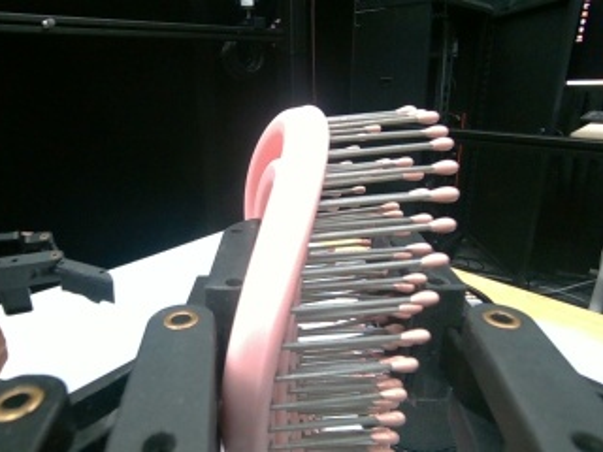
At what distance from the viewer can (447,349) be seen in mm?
82

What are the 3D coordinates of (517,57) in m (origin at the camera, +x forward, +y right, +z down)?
(1.560, 0.804, -0.630)

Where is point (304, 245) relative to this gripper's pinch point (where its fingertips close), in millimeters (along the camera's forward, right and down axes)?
(-44, -3, -3)

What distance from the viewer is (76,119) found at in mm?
1049

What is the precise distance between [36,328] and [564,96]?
1.587 metres

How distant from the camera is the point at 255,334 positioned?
2.55 inches

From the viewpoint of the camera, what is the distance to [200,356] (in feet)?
0.204

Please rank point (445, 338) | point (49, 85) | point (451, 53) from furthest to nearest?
point (451, 53), point (49, 85), point (445, 338)

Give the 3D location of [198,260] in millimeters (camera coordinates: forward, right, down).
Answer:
(557, -141, 48)

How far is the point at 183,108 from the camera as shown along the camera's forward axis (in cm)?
127.1

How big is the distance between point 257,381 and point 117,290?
1.531ft

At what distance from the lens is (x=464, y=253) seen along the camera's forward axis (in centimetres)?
197.8

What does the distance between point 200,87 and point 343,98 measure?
527 millimetres

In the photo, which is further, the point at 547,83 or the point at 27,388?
the point at 547,83

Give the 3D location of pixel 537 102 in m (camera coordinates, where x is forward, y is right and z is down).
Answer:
(1.462, 0.824, -0.431)

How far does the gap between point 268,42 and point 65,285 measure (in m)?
1.313

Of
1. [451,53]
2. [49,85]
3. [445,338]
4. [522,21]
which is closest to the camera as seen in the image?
[445,338]

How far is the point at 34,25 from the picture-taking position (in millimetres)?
900

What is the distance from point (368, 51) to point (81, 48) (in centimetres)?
97.5

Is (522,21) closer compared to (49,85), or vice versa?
(49,85)

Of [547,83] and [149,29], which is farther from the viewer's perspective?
[547,83]

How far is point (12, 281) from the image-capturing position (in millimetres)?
252

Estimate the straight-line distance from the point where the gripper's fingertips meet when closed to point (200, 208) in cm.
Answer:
133.7

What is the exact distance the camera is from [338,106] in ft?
4.999

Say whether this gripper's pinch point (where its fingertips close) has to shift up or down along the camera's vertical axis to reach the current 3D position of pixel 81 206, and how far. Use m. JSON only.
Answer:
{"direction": "up", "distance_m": 0.062}

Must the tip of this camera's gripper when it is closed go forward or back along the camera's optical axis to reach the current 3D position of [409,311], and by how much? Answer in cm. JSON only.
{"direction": "back", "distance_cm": 3.2}

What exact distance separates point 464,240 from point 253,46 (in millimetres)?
1344
